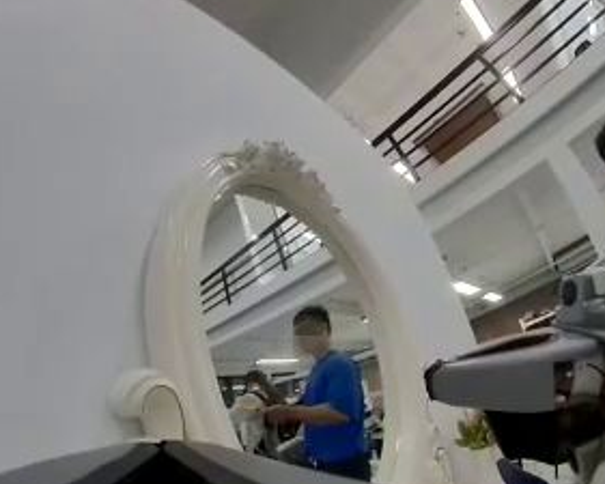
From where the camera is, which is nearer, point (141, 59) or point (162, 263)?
point (162, 263)

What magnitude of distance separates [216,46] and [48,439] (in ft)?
3.875

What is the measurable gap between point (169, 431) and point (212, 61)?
97.1 cm

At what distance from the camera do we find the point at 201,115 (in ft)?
2.161

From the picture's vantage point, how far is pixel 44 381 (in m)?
0.212

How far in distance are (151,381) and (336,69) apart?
529.4 cm

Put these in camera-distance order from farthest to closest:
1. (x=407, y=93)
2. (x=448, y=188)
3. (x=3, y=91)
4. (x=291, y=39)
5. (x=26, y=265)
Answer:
(x=407, y=93) > (x=291, y=39) > (x=448, y=188) > (x=3, y=91) > (x=26, y=265)

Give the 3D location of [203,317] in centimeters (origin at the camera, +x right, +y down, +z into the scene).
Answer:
(-10.4, 8.3, 34.0)

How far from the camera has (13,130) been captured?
0.308 m

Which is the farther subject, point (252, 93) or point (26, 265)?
point (252, 93)

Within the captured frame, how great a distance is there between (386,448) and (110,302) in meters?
0.545

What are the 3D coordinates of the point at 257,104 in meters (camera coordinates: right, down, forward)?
(-0.108, -0.390, 0.907)

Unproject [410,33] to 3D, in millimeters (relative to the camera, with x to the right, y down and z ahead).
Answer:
(1662, -2817, 4445)

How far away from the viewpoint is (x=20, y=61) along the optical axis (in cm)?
37.5

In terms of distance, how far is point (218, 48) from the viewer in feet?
3.287

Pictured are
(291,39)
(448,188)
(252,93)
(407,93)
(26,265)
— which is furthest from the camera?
(407,93)

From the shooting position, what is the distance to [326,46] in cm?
451.3

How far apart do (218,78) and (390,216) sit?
708mm

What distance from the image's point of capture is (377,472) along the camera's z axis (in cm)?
52.6

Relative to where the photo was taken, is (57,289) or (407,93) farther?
(407,93)

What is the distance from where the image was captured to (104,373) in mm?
261

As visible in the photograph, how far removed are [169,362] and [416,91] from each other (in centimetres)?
573.7

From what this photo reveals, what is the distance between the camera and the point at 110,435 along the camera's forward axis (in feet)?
0.775
